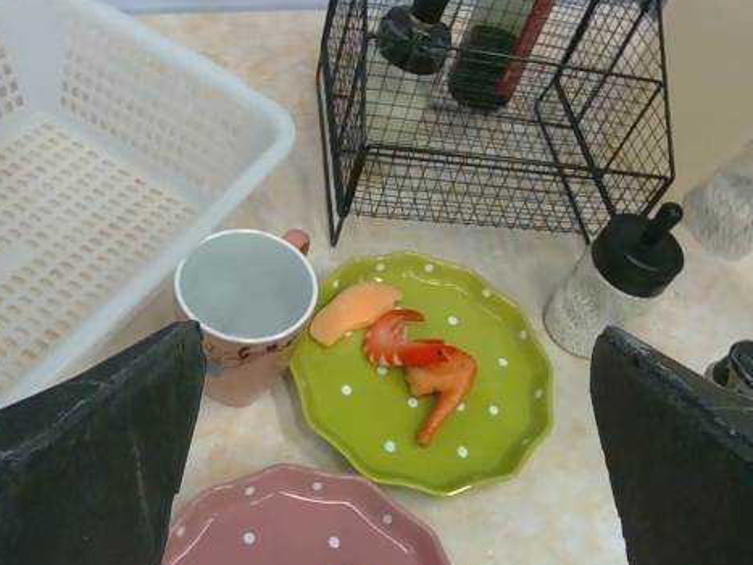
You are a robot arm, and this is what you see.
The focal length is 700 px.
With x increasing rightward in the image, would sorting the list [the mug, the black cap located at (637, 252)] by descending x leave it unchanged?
no
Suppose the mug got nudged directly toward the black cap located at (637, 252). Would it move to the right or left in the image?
right
